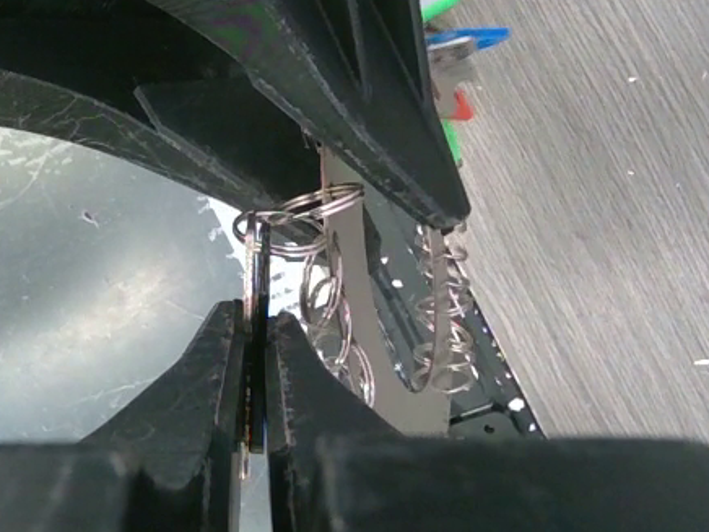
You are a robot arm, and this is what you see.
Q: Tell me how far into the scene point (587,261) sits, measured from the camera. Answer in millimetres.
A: 413 millimetres
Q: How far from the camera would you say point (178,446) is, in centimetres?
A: 7.3 centimetres
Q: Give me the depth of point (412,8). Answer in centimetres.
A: 16.4 centimetres
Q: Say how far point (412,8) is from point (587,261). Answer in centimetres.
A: 28.0 centimetres
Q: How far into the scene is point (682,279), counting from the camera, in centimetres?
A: 40.2 centimetres
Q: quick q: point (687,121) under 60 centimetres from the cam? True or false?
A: true
